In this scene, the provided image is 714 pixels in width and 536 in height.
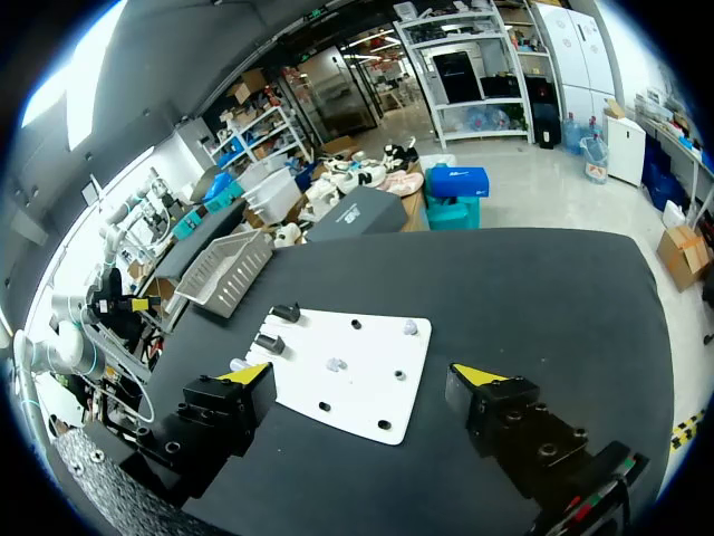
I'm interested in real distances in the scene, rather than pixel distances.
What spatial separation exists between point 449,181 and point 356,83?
4550 mm

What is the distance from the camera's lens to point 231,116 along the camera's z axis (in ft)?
9.118

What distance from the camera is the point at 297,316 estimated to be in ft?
1.211

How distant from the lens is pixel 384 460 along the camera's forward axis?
19.8cm

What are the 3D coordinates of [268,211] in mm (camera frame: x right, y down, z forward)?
(-748, -549, 1719)

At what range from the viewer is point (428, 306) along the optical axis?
1.014ft

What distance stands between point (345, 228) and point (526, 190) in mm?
1661

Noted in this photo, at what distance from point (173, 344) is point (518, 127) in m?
3.495

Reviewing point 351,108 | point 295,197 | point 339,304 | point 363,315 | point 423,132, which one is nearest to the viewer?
point 363,315

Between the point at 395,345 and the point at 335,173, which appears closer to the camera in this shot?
the point at 395,345

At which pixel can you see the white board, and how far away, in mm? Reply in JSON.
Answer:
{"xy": [369, 390], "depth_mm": 255}

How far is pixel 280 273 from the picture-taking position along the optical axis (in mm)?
522

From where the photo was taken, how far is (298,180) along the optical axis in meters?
2.873

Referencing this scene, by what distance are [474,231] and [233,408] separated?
40.2 centimetres

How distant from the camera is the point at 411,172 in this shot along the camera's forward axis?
1.188m

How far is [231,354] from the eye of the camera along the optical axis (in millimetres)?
406

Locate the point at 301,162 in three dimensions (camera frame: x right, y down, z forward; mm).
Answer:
(-975, -1909, 3388)

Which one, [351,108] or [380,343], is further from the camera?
[351,108]
